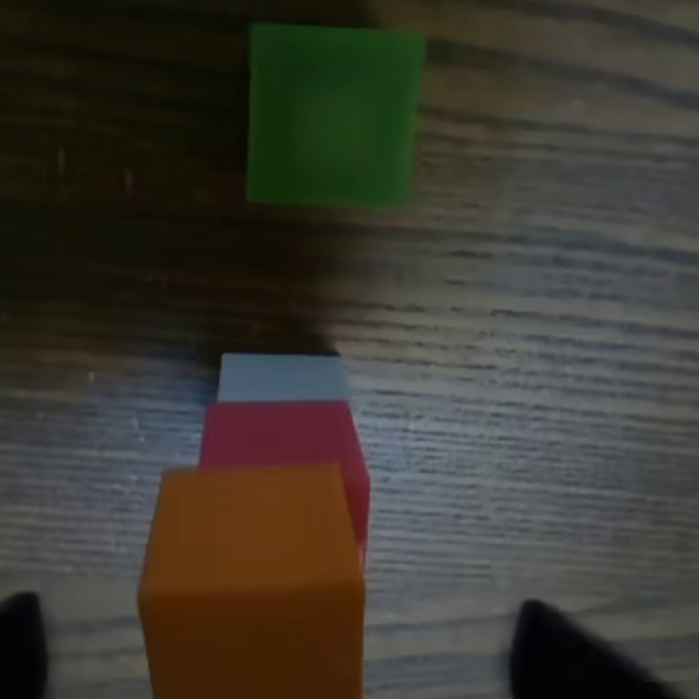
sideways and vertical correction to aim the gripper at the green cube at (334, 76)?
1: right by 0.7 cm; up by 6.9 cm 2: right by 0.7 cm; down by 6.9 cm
1
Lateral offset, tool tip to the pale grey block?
left by 0.5 cm
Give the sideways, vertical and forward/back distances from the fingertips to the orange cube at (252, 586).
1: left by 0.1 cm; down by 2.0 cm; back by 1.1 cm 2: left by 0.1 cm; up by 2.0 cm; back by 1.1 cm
2
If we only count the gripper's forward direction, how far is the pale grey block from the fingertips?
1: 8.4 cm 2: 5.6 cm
2
